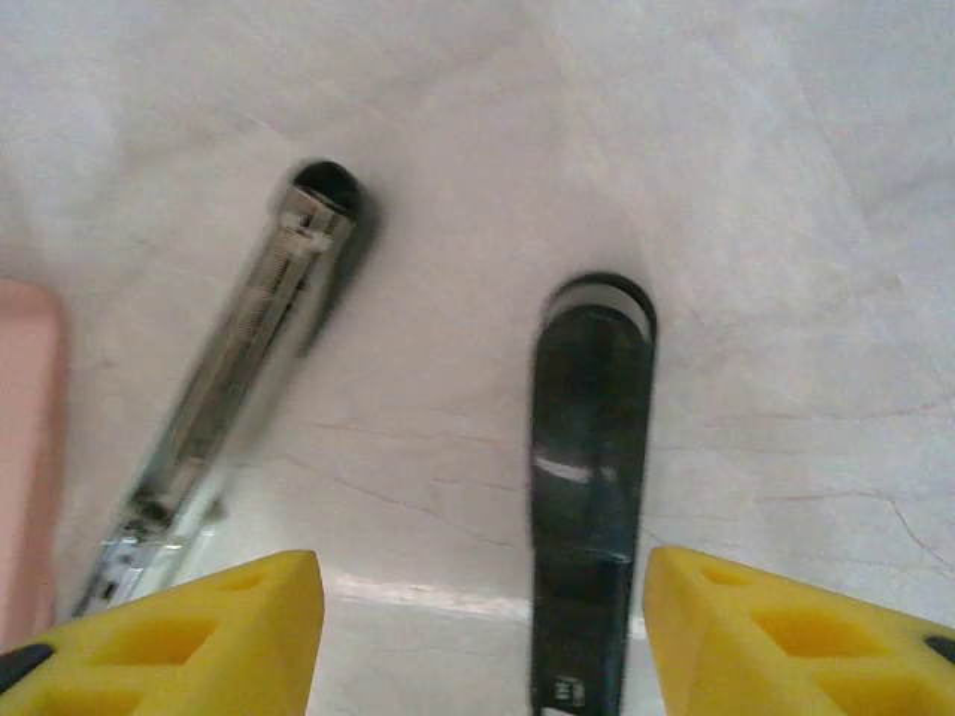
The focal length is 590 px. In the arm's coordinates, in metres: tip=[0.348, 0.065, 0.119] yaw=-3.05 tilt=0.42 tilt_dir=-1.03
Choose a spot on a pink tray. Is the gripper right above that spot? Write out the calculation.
Pink tray: at (32, 312)
Where the gripper would land: (519, 486)
Error right in the picture ≈ -0.208 m
Error up in the picture ≈ 0.045 m
Picture right, in the arm's axes = (cos(yaw), sin(yaw)) = (cos(-3.05), sin(-3.05)) = (-0.996, -0.091)
Picture up, in the arm's axes = (-sin(yaw), cos(yaw)) = (0.091, -0.996)
Move = error right × picture right + error up × picture up = -0.208 × (-0.996, -0.091) + 0.045 × (0.091, -0.996) = (0.211, -0.026) m
Target = tip + move = (0.348, 0.065) + (0.211, -0.026) = (0.559, 0.039) m
Length of the move = √(0.211² + (-0.026)²) = 0.213 m
Lined up (within 0.02 m)? 0.213 ≥ 0.02, so no
